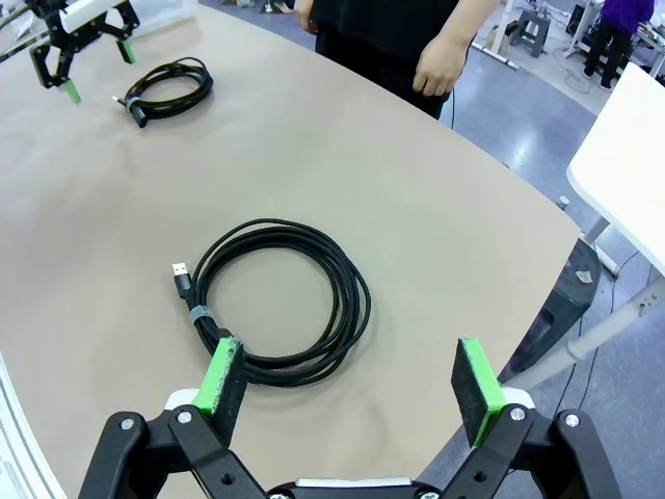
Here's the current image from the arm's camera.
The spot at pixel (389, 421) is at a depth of 27.5 centimeters.
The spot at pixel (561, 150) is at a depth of 196.8 centimeters.
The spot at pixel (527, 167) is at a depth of 182.6 centimeters.
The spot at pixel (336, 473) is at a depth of 25.0 centimeters.
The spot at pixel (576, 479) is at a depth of 6.5 centimeters.
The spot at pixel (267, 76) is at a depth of 52.0 centimeters.
